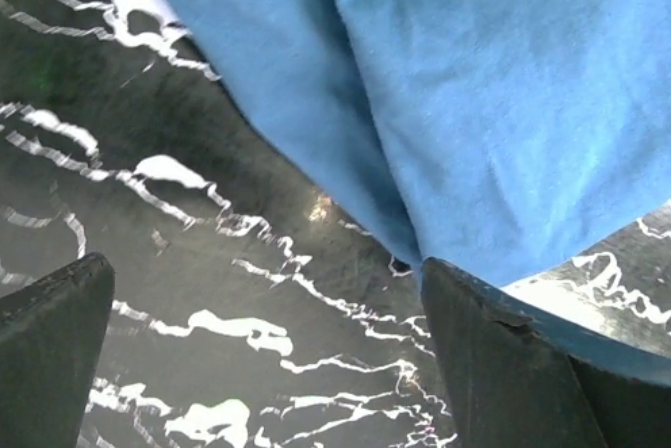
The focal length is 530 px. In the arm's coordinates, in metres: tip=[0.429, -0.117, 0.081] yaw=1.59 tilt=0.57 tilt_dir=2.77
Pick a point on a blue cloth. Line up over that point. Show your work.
Blue cloth: at (471, 48)
Spot straight below the gripper: (230, 191)
Error right in the picture ≈ 0.072 m
Error up in the picture ≈ 0.059 m
Picture right, in the arm's axes = (cos(yaw), sin(yaw)) = (cos(1.59), sin(1.59)) = (-0.019, 1.000)
Picture up, in the arm's axes = (-sin(yaw), cos(yaw)) = (-1.000, -0.019)
Move = error right × picture right + error up × picture up = 0.072 × (-0.019, 1.000) + 0.059 × (-1.000, -0.019) = (-0.060, 0.071) m
Target = tip + move = (0.429, -0.117) + (-0.060, 0.071) = (0.369, -0.046) m
Distance to move = √((-0.060)² + 0.071²) = 0.093 m
Lined up already (within 0.02 m)? 0.093 ≥ 0.02, so no
